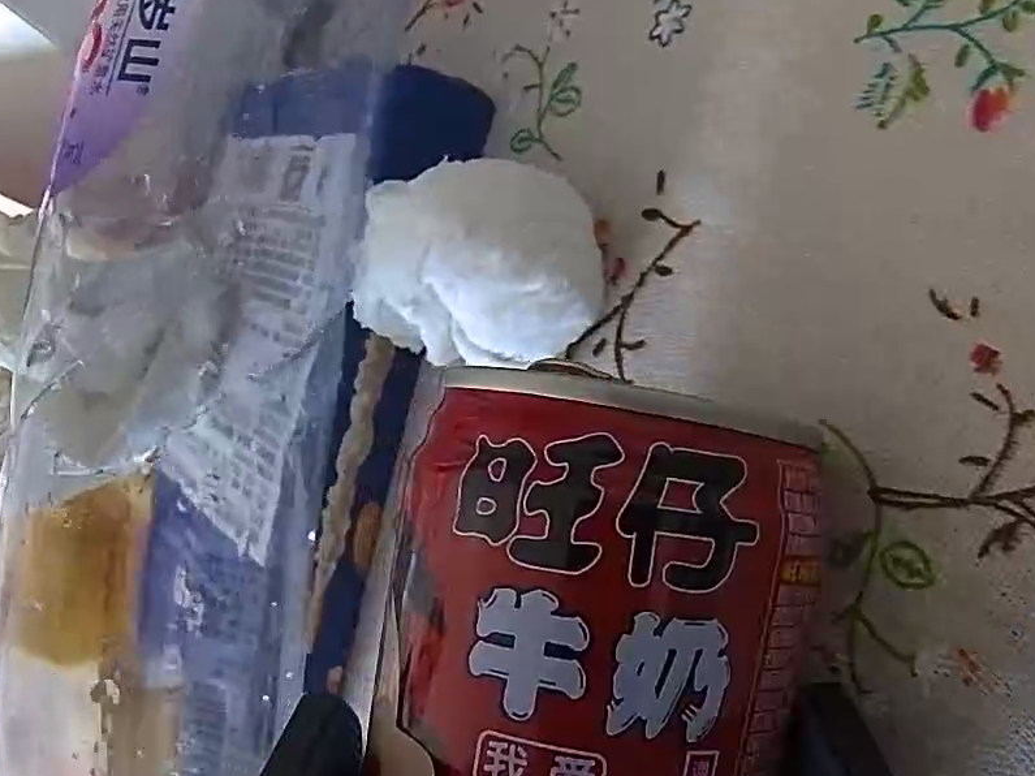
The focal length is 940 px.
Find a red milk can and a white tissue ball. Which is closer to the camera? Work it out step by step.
Red milk can: pixel (586, 744), depth ≈ 9.2 cm
White tissue ball: pixel (475, 275), depth ≈ 14.8 cm
Depths: 9.2 < 14.8
Closer to the camera: red milk can
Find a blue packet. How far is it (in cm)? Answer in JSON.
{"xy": [430, 119], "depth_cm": 18.6}
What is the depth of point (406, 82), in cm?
18.3
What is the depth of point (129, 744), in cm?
16.0
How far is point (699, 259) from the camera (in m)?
0.146
